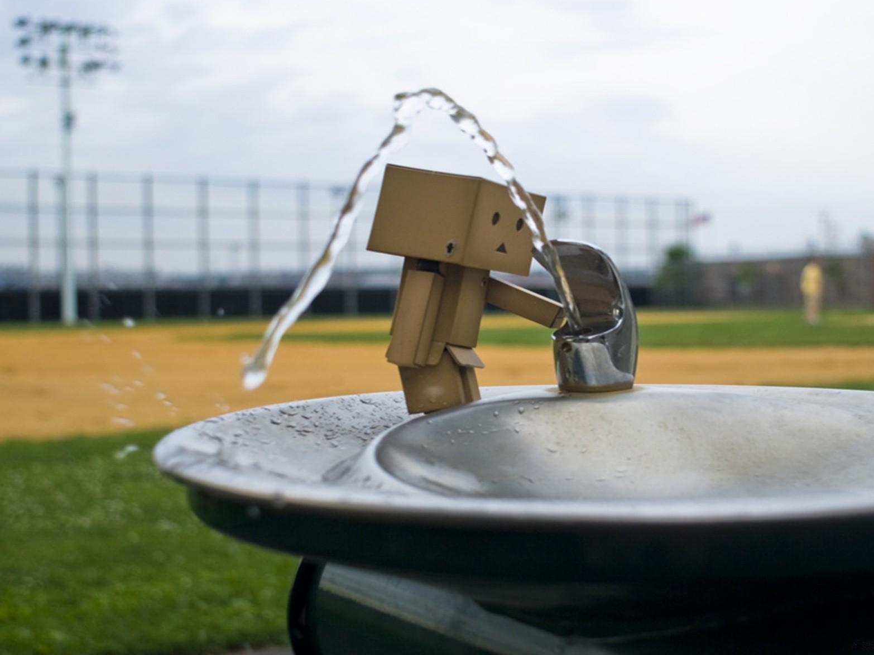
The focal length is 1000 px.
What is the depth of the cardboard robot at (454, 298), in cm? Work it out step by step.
Edges: (429, 170), (429, 412)
Real size ≈ 25.6 cm
Size in the image = 412 − 170 = 242 px
Distance = focal length × real size ÷ size in the image = 1000 × 25.6 ÷ 242 = 105.8 cm
